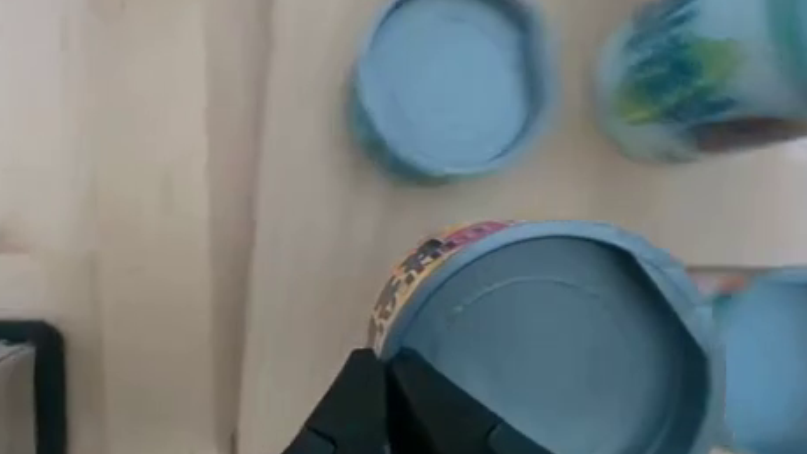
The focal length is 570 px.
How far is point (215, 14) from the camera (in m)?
0.254
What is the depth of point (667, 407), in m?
0.116
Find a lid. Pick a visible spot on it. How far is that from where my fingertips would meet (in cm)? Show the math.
Where the fingertips would meet: pixel (384, 381), depth: about 10.9 cm
Lid: pixel (450, 71), depth: about 19.6 cm
Forward = object depth - fingertip depth = 19.6 - 10.9 = 8.7 cm
Right of the fingertips: about 3.2 cm
Down from the fingertips: about -9.2 cm
Distance = sqrt(forward^2 + right^2 + down^2) = sqrt(8.7^2 + 3.2^2 + (-9.2)^2) = 13.1 cm
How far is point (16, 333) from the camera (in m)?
0.239
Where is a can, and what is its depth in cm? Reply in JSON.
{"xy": [748, 64], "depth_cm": 15.3}
